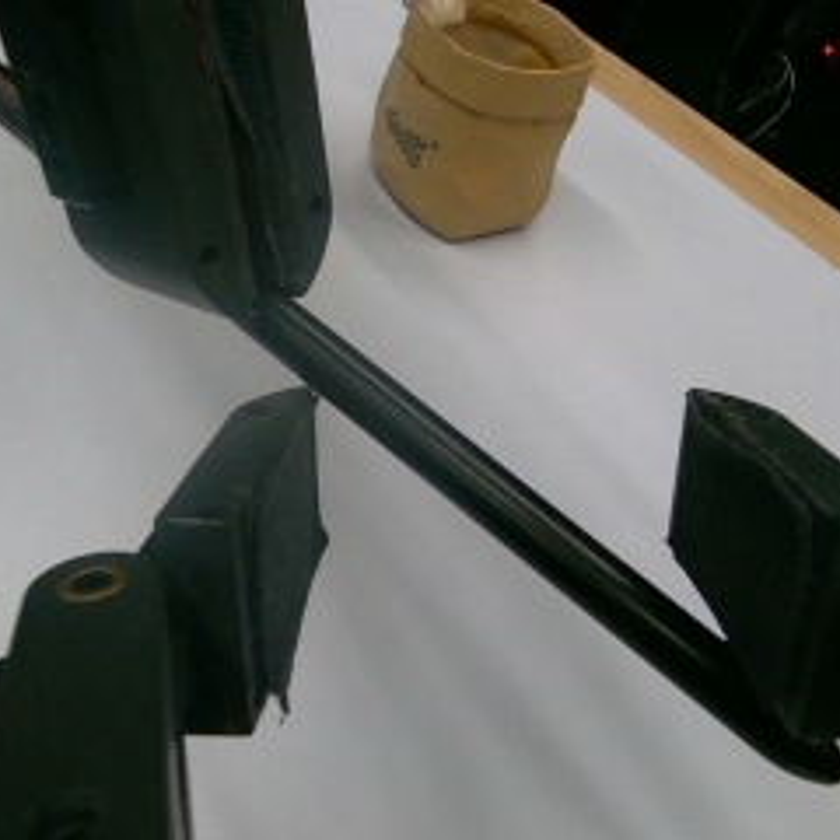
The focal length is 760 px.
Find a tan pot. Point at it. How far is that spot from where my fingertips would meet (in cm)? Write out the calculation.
Where the fingertips would meet: at (492, 464), depth: about 11.2 cm
Tan pot: at (488, 78), depth: about 26.8 cm
Forward = object depth - fingertip depth = 26.8 - 11.2 = 15.6 cm
Right of the fingertips: about 1.1 cm
Down from the fingertips: about -12.7 cm
Straight-line distance = sqrt(forward^2 + right^2 + down^2) = sqrt(15.6^2 + 1.1^2 + (-12.7)^2) = 20.1 cm
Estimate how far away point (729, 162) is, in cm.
47.2
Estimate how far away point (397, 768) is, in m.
0.181
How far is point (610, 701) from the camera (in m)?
0.204
